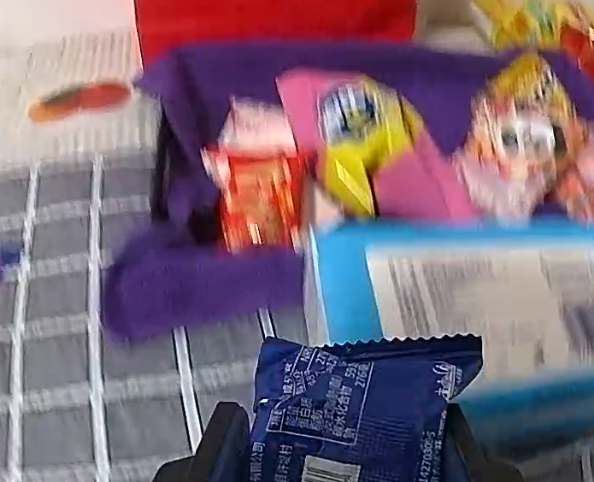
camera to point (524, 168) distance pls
approximately 10 inches
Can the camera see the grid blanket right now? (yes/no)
yes
